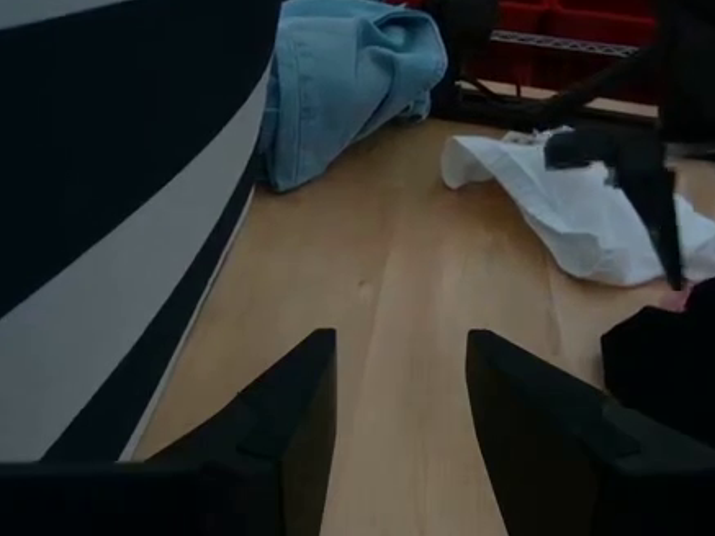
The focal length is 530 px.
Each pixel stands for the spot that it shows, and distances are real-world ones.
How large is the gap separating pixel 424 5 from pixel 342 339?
41.8cm

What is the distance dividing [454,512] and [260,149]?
33.6 cm

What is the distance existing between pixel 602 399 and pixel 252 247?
36.6cm

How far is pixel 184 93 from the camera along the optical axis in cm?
21.5

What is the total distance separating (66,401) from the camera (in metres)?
0.175

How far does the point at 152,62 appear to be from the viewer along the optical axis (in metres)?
0.183

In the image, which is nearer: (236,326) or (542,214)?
(236,326)

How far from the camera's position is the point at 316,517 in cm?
8.4

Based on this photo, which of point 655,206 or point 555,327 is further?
point 555,327

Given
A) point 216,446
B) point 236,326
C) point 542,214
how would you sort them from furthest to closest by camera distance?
point 542,214 → point 236,326 → point 216,446

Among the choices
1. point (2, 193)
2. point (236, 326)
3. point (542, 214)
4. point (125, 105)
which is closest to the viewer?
point (2, 193)

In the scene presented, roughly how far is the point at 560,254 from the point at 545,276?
2.4 cm

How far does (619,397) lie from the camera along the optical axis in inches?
12.88

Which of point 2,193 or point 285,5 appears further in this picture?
point 285,5

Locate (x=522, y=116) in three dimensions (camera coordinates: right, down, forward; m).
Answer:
(0.206, -0.188, 0.657)

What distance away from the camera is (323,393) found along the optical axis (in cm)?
8.2

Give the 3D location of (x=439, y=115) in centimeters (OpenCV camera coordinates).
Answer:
(10.2, -19.1, 65.9)

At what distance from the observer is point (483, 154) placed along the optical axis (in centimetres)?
47.0

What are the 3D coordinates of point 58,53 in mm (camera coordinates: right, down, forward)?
(-77, -55, 134)

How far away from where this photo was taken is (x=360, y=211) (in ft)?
1.563

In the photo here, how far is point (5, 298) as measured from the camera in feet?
0.445

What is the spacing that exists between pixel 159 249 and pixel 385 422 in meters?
0.158

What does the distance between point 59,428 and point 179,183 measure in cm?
11.1
